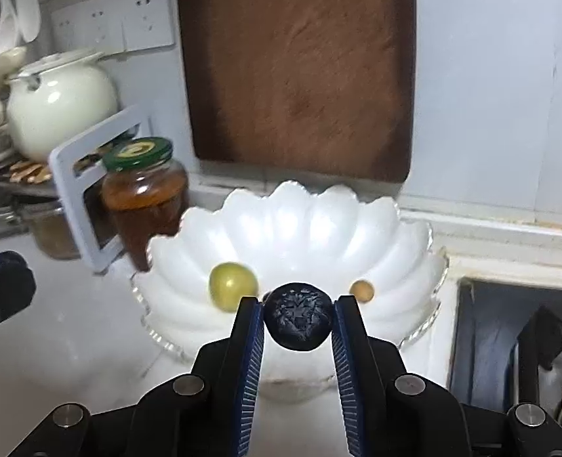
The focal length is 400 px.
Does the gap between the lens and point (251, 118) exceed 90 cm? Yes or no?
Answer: no
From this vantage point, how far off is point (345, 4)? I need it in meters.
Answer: Somewhere near 0.339 m.
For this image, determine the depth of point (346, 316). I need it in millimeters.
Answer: That's 110 mm.
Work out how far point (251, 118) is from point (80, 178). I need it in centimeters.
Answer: About 20.9 cm, straight-line.
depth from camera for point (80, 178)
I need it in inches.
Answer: Maybe 16.5 in.
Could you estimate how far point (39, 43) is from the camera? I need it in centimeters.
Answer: It's about 55.5 cm away.
